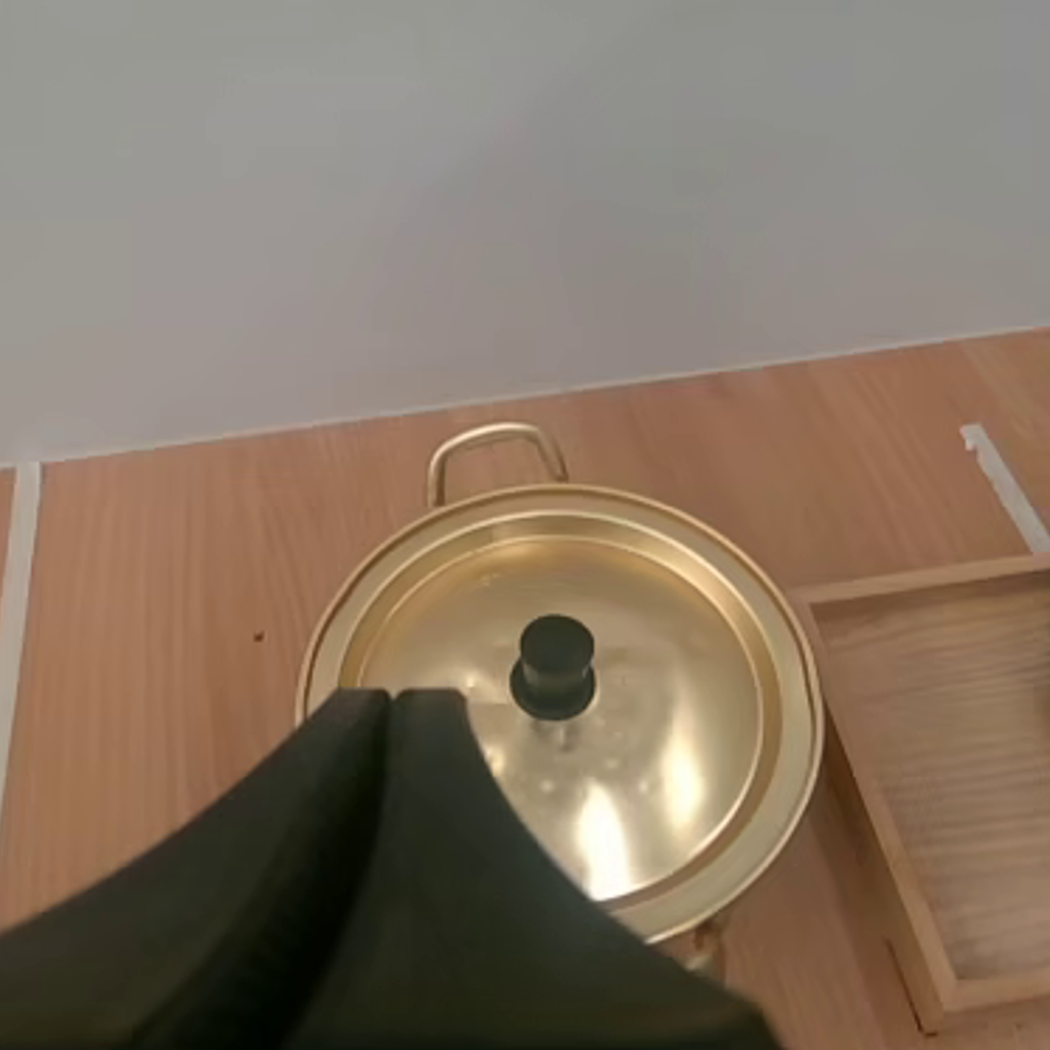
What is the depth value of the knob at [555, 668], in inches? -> 13.1in
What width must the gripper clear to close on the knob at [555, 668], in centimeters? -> 2.5cm
